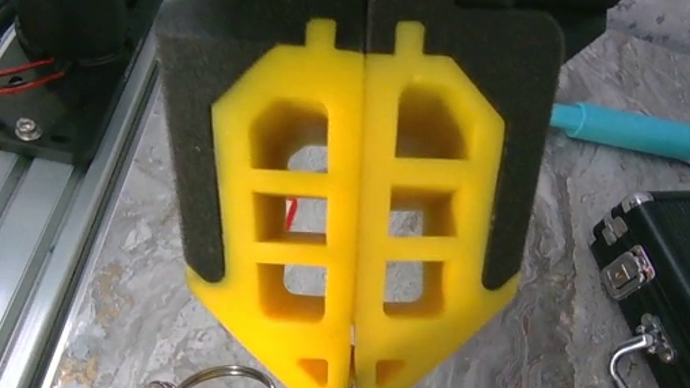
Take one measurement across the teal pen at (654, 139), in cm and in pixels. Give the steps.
Physical size ≈ 3.5 cm
Opposite edges: (652, 155), (658, 118)
Size in the image = √((658 − 652)² + (155 − 118)²) = 37 px
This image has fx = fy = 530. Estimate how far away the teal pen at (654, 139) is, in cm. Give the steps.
Distance from the camera = focal length × physical size ÷ size in the image = 530 × 3.5 ÷ 37 = 50.1 cm
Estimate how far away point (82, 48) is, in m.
0.335
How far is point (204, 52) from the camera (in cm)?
6.8
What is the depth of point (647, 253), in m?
0.367
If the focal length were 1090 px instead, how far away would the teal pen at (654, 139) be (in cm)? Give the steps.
Distance from the camera = focal length × physical size ÷ size in the image = 1090 × 3.5 ÷ 37 = 103.1 cm
